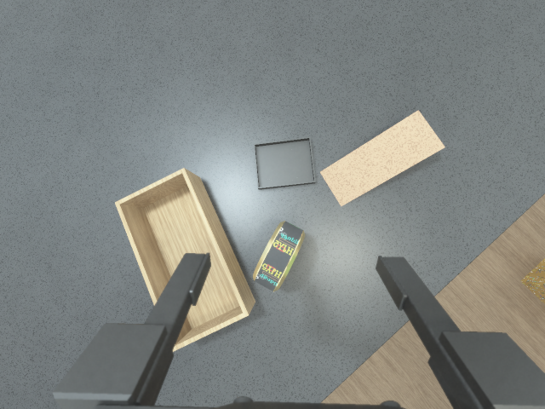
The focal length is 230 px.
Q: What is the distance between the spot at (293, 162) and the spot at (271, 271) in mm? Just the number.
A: 170
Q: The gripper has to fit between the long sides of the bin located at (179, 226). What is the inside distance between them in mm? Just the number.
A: 93
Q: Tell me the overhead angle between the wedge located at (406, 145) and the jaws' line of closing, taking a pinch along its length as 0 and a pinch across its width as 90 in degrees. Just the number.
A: 31
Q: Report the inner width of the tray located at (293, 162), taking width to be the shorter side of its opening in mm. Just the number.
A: 66
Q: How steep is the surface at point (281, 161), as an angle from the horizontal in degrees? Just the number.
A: 0
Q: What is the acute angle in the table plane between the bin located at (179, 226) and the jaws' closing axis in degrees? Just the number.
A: 63
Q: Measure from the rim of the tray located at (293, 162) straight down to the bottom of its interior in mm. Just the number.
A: 8
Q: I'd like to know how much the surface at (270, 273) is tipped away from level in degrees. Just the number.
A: 26
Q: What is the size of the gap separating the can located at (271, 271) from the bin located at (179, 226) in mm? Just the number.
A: 21
